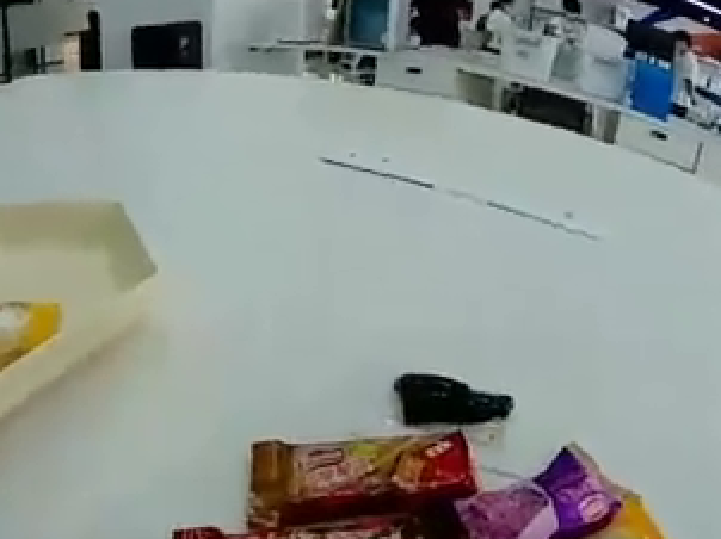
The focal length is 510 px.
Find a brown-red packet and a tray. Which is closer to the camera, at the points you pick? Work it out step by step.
Brown-red packet: pixel (349, 475), depth ≈ 17.1 cm
Tray: pixel (75, 253), depth ≈ 30.5 cm
Comparison: 17.1 < 30.5
Answer: brown-red packet
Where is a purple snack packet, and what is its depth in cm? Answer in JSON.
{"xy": [567, 504], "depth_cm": 15.6}
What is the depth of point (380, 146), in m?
0.57
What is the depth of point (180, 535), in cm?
15.6
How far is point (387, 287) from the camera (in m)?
0.30
